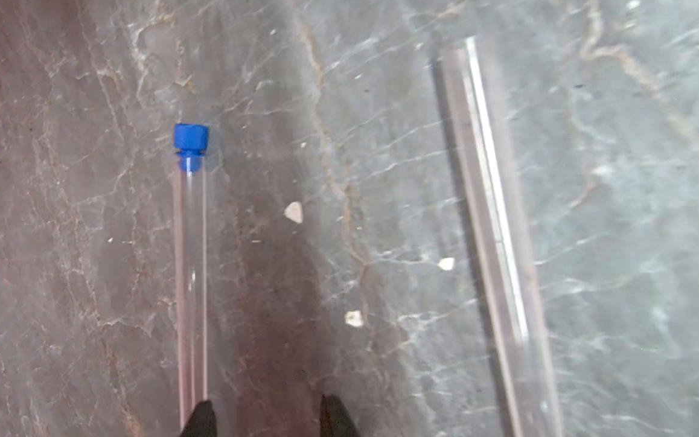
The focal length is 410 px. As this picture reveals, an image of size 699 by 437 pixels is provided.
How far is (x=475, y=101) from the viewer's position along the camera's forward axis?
149 millimetres

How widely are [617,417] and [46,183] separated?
0.298 m

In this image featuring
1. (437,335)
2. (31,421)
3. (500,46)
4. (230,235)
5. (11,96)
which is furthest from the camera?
(31,421)

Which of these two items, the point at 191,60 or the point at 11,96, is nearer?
the point at 191,60

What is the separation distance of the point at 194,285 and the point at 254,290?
0.035 m

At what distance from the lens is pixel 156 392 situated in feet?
0.732

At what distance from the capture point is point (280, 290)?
7.33 inches

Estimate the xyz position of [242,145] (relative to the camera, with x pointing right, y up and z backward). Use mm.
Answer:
(-50, 32, -180)

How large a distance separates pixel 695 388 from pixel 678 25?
3.91 inches

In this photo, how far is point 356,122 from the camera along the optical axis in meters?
0.163

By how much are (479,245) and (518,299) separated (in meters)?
0.020

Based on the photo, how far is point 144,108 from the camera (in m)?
0.195

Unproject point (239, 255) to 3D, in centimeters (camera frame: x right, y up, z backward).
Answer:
(-5.4, -1.7, -19.0)

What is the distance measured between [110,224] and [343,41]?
162mm

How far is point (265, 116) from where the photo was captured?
17.4cm

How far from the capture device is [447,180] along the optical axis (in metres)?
0.157

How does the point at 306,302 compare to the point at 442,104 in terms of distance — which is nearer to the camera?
the point at 442,104

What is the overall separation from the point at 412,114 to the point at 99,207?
0.182 meters

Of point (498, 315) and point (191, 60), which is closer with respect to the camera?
point (498, 315)

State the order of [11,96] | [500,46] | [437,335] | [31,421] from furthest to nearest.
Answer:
[31,421], [11,96], [437,335], [500,46]

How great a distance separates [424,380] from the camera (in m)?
0.172

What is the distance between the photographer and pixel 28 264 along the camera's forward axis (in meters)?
0.247

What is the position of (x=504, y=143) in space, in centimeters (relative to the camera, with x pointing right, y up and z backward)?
(5.0, 2.4, -14.9)
